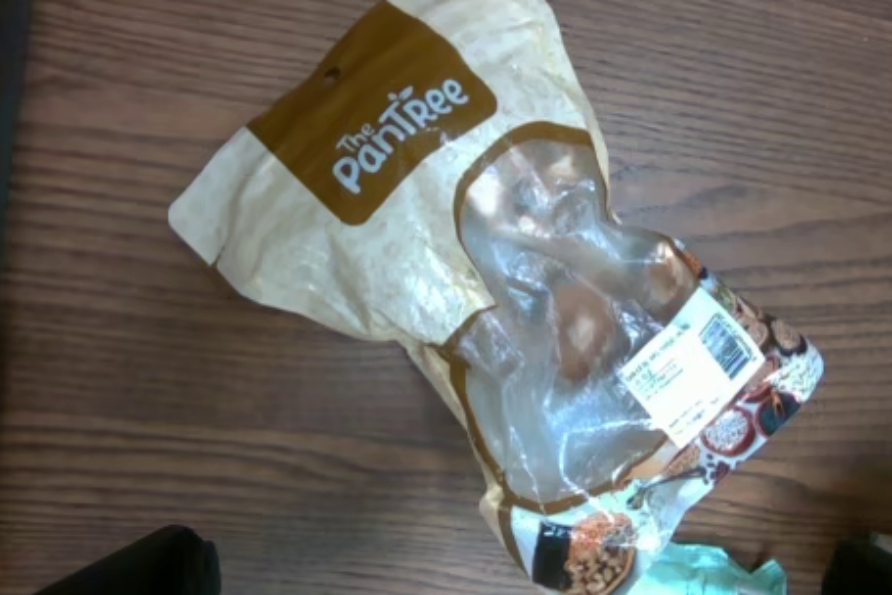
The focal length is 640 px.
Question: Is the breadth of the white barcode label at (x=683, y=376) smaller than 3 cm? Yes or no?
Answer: no

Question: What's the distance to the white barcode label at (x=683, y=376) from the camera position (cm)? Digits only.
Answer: 23.3

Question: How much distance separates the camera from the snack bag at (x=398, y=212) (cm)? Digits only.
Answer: 20.0

